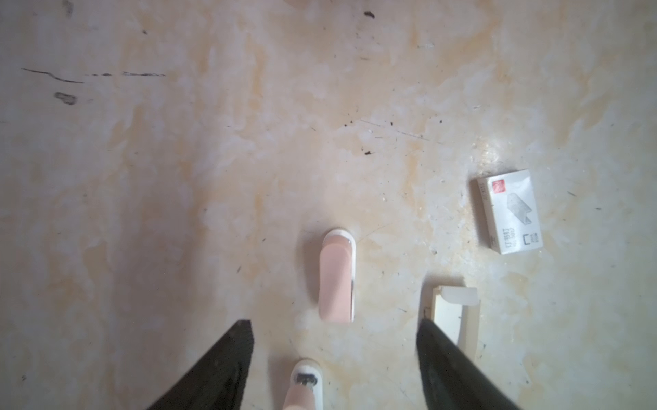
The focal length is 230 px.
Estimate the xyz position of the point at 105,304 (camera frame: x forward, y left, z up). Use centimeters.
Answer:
(21.9, 21.7, -9.1)

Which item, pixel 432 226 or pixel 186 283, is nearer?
pixel 432 226

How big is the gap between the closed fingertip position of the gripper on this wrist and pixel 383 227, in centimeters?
11.2

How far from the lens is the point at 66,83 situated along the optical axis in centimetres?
21.5

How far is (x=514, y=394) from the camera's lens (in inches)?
7.39

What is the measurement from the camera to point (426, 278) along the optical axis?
191 mm

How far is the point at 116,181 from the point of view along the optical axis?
213mm

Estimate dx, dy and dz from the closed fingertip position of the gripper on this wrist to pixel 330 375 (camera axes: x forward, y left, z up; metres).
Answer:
(0.107, 0.003, -0.090)

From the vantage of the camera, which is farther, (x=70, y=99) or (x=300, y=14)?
(x=70, y=99)

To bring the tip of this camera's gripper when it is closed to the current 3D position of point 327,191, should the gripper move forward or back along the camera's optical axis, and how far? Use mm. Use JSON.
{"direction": "forward", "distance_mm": 101}

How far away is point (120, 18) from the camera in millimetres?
207

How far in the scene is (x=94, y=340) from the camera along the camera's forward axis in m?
0.221

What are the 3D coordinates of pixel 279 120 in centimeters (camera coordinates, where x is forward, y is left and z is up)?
(19.7, 4.6, 6.5)

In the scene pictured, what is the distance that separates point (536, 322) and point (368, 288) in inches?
5.31

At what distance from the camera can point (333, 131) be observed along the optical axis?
0.193 m

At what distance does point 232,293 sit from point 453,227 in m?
0.197

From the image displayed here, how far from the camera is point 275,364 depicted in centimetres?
20.5

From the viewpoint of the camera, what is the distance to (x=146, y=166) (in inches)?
8.27

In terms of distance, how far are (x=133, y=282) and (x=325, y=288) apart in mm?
186

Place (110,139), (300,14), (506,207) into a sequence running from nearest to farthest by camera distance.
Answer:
(506,207) < (300,14) < (110,139)

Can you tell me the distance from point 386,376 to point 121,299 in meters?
0.250

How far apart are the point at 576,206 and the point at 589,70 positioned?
96mm

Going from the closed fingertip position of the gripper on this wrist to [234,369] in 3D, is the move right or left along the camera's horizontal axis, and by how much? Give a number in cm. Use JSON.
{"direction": "left", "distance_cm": 3.4}

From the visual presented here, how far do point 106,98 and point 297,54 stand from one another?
18.1cm

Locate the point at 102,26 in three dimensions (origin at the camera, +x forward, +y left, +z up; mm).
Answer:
(209, 210, 149)

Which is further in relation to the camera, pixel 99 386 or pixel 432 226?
pixel 99 386

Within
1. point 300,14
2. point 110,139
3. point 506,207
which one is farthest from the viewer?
point 110,139
